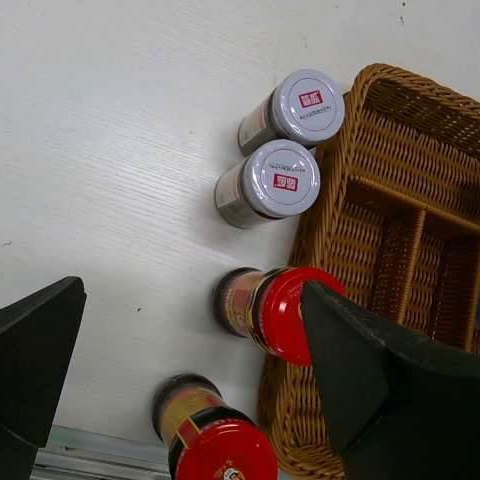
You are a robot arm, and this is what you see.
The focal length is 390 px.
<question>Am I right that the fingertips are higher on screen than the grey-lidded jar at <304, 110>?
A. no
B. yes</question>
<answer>A</answer>
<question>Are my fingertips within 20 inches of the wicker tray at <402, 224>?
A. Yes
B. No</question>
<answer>A</answer>
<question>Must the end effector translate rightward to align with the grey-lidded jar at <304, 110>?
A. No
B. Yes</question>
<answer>B</answer>
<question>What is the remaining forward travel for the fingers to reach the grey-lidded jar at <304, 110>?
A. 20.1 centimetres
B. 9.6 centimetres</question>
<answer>A</answer>
